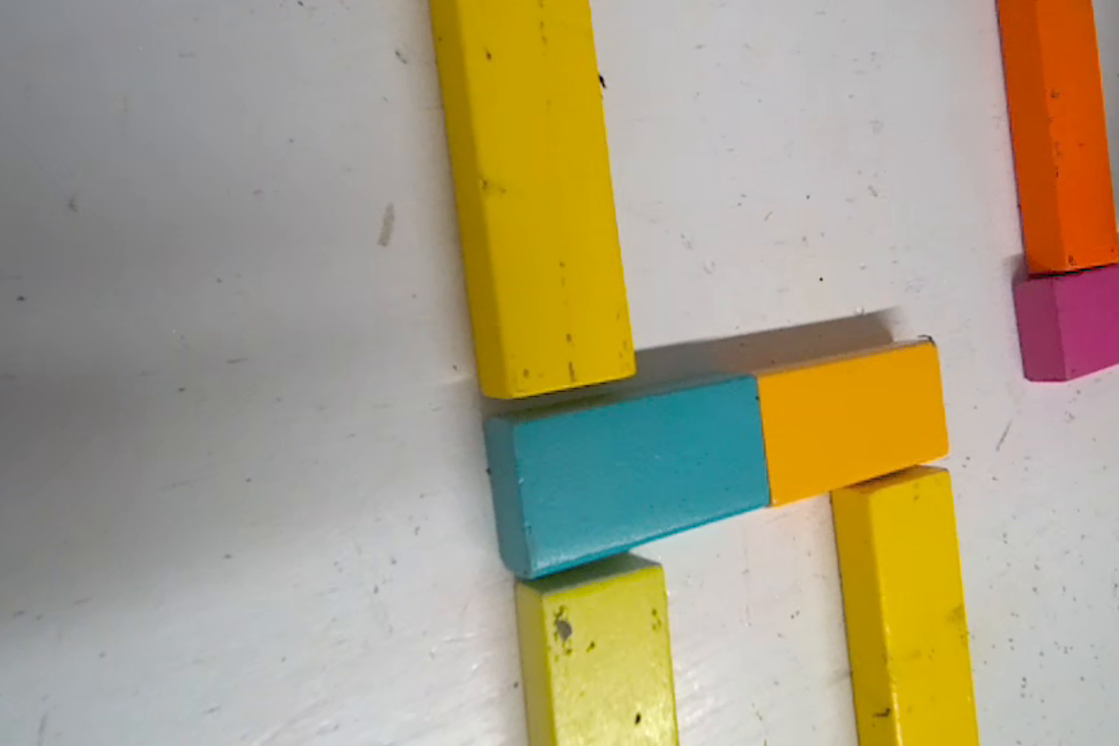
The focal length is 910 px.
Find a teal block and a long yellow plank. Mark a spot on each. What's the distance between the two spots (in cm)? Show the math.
Teal block: pixel (616, 473), depth ≈ 18.6 cm
Long yellow plank: pixel (896, 518), depth ≈ 22.8 cm
Gap across the image ≈ 6.9 cm
Depth gap = 22.8 − 18.6 = 4.2 cm
Straight-line distance = √(gap across the image² + depth gap²) = √(6.9² + 4.2²) = 8.1 cm
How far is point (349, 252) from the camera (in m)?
0.173
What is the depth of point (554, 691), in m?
0.178
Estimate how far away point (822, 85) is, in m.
0.239
